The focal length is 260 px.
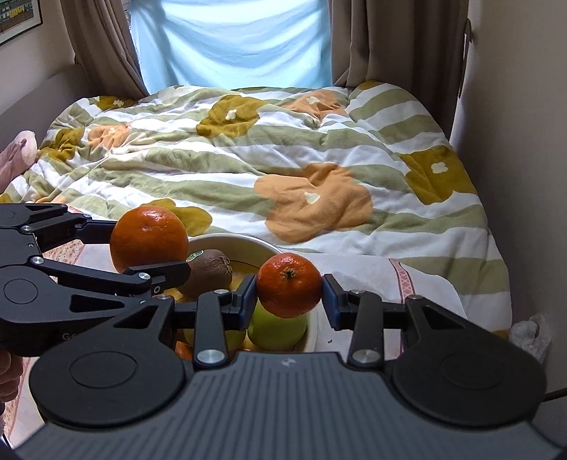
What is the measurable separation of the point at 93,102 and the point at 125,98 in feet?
0.812

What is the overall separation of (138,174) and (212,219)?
0.390 meters

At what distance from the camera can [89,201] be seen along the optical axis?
0.714m

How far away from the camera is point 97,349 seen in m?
0.049

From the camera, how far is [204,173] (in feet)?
2.367

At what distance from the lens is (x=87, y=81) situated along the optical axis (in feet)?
3.770

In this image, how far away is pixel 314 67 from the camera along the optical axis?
121.7cm

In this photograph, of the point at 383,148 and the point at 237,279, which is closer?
the point at 237,279

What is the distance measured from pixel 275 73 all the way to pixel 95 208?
1090 millimetres

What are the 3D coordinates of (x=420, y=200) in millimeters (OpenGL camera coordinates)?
(329, 41, -594)

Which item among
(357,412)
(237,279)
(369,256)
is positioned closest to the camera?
(357,412)

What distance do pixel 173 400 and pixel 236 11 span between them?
150.3 centimetres

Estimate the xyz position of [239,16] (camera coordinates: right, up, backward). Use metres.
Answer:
(-0.242, 1.037, -1.059)

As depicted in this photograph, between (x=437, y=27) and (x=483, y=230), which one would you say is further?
(x=437, y=27)

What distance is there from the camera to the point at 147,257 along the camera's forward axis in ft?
0.508

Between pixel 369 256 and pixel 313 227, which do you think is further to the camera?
pixel 313 227

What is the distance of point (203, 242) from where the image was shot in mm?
284

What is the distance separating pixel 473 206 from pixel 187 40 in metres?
1.543

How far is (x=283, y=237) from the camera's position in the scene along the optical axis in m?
0.552

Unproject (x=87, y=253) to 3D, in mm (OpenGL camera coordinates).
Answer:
(-308, -56, -321)

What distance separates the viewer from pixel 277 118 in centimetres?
78.4

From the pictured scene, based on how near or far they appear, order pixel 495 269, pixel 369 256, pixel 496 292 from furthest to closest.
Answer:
pixel 495 269 → pixel 496 292 → pixel 369 256

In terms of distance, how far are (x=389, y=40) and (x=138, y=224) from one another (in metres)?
1.076
